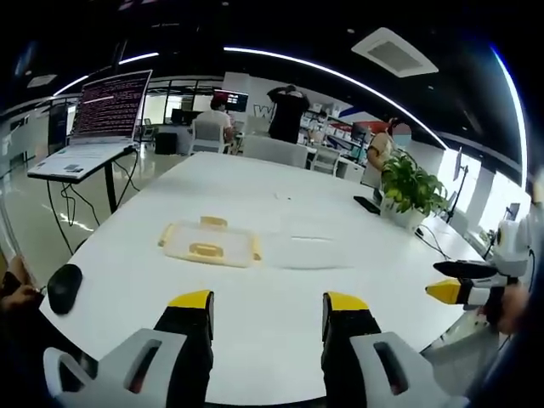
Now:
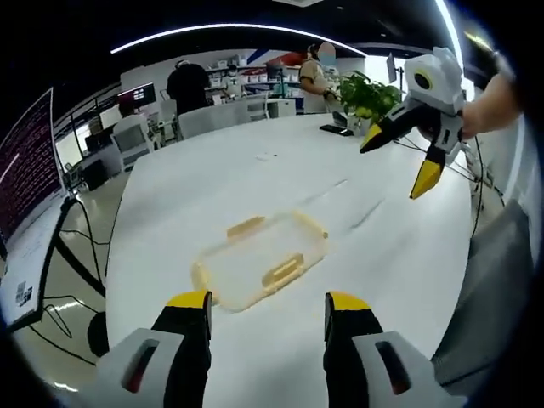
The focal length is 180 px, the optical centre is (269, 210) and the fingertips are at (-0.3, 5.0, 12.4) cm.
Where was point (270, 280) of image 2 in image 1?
[194, 250]
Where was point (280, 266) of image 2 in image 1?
[203, 245]
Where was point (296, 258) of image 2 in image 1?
[216, 248]
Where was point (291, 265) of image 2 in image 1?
[211, 250]
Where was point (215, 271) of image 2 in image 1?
[179, 234]
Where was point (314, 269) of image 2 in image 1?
[230, 268]
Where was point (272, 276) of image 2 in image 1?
[195, 247]
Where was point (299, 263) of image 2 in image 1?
[218, 253]
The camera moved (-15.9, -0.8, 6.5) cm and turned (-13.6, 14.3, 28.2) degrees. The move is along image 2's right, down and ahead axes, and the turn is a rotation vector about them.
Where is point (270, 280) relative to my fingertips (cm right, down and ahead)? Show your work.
Match in image 1: (194, 250)
Lens distortion: small
Without the rotation = (194, 250) rotated by (13.6, -14.3, -28.2) degrees = (163, 255)
Parallax in x = 163 - 270 = -107 px
Pixels from centre = 163 - 269 = -106 px
Depth = (focal length * move right - pixels from centre * move ahead) / parallax = (180 * (-15.9) - (-106) * 6.5) / (-107) = (-2862 - (-689)) / (-107) = -2173 / (-107) = 20.3 cm
Right of the camera: about 0.2 cm
Down from the camera: about 8.4 cm
Offset = (right, down, depth) - fingertips = (0.2, 8.4, 20.3) - (-0.3, 5.0, 12.4) = (0.5, 3.4, 7.9) cm
If I closed now, would that point be between the fingertips? no
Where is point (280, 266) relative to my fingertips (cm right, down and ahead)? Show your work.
Match in image 1: (203, 245)
Lens distortion: small
Without the rotation = (203, 245) rotated by (13.6, -14.3, -28.2) degrees = (169, 245)
Parallax in x = 169 - 280 = -111 px
Pixels from centre = 169 - 269 = -100 px
Depth = (focal length * move right - pixels from centre * move ahead) / parallax = (180 * (-15.9) - (-100) * 6.5) / (-111) = (-2862 - (-650)) / (-111) = -2212 / (-111) = 19.9 cm
Right of the camera: about 1.4 cm
Down from the camera: about 6.4 cm
Offset = (right, down, depth) - fingertips = (1.4, 6.4, 19.9) - (-0.3, 5.0, 12.4) = (1.7, 1.4, 7.5) cm
If I closed now, would that point be between the fingertips? no
